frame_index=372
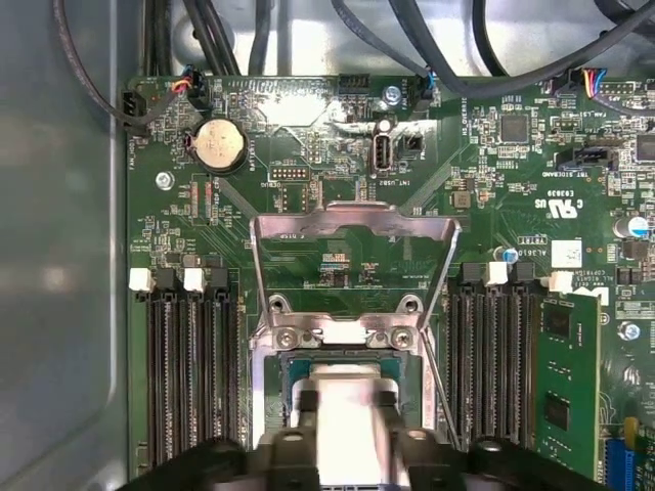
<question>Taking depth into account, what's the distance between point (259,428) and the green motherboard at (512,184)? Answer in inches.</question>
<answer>5.8</answer>
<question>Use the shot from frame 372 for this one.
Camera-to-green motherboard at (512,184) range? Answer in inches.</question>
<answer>6.7</answer>
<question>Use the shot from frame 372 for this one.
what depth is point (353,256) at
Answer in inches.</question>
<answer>6.7</answer>
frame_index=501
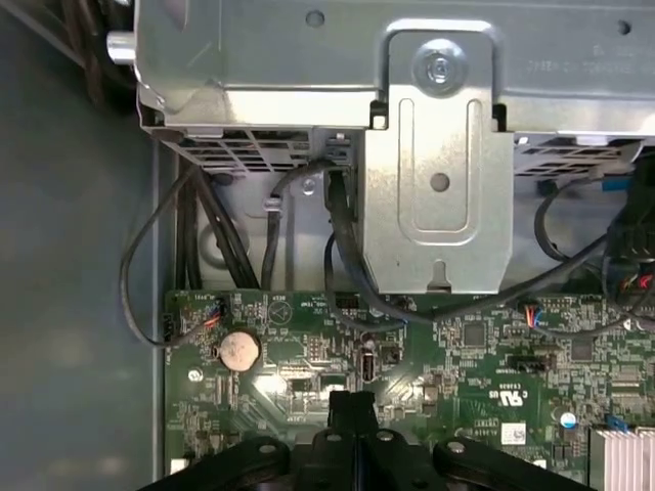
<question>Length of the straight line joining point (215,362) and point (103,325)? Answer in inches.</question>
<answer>2.7</answer>
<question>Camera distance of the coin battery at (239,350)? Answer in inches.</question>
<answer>8.1</answer>
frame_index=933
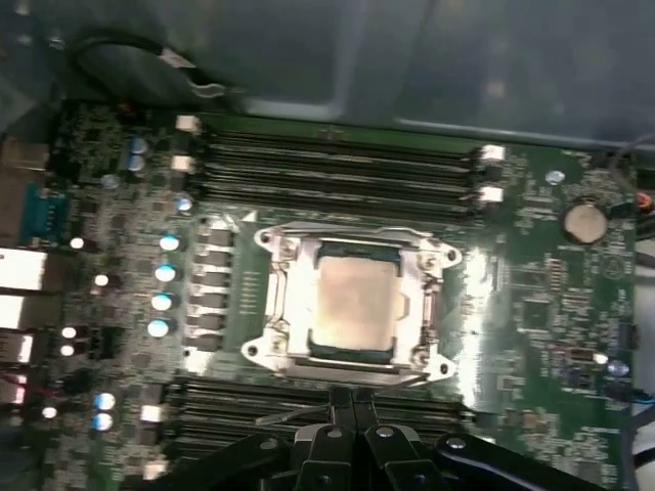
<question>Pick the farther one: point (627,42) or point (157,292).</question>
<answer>point (157,292)</answer>
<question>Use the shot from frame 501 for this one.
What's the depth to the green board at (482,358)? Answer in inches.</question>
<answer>8.4</answer>
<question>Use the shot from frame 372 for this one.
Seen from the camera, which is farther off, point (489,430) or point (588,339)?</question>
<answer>point (489,430)</answer>
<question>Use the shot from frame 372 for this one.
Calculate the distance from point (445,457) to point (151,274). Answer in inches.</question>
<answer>4.8</answer>
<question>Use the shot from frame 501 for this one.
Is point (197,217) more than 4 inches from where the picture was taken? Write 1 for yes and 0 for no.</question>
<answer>1</answer>
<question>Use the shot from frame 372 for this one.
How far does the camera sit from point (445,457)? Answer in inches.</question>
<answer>4.0</answer>
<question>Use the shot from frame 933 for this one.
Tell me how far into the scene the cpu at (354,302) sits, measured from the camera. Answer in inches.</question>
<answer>7.7</answer>
